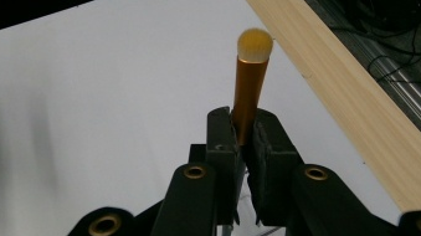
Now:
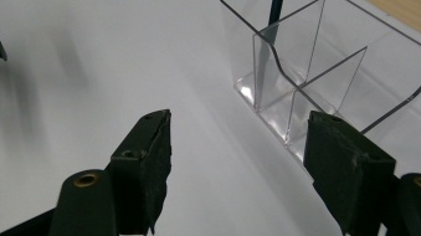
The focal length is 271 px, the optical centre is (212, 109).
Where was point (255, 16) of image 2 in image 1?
hidden
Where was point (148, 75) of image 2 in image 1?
[117, 182]
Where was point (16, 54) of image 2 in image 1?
out of view
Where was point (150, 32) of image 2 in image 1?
[129, 126]
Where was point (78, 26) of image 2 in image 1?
[59, 97]
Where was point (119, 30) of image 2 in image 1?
[99, 113]
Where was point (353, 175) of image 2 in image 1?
on the gripper
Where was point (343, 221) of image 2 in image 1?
on the gripper
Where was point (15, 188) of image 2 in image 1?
out of view
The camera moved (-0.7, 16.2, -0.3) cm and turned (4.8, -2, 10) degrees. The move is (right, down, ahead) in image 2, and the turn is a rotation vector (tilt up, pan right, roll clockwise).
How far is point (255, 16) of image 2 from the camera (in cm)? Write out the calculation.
In image 1: hidden, so can't triangulate
Depth by eye ~ 21.8 cm
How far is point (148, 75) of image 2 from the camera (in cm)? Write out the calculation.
In image 1: (117, 182)
Lens distortion: small
With the camera's turn undone = (117, 182) rotated by (-4.8, 2, -10) degrees = (141, 221)
Disparity in y = 221 - 75 = 146 px
Pixels from centre = 221 - 109 = 112 px
Depth = (focal length * move down - pixels from centre * move ahead) / disparity = (271 * 16.2 - 112 * (-0.3)) / 146 = (4390.2 - (-33.6)) / 146 = 4423.8 / 146 = 30.3 cm
